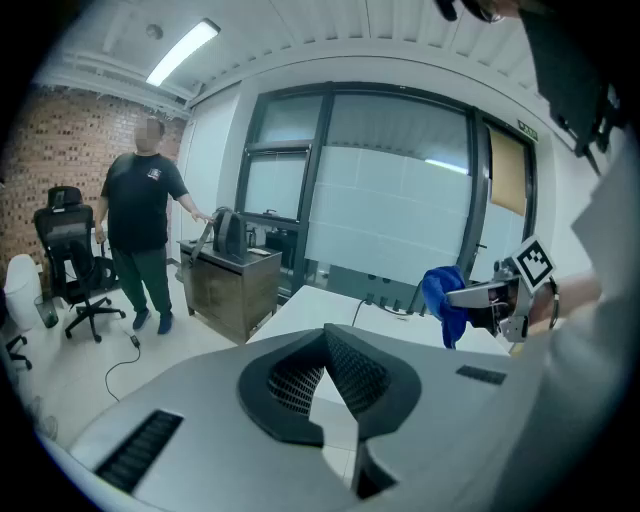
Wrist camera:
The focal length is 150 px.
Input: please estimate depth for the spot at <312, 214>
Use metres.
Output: 1.498 metres
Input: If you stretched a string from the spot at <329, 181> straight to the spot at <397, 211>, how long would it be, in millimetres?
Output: 714 millimetres
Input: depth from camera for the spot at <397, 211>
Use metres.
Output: 1.281 metres
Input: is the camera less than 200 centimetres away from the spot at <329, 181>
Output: Yep
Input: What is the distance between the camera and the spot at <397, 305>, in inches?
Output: 35.8 inches
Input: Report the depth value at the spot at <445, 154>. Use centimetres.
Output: 106.0 centimetres
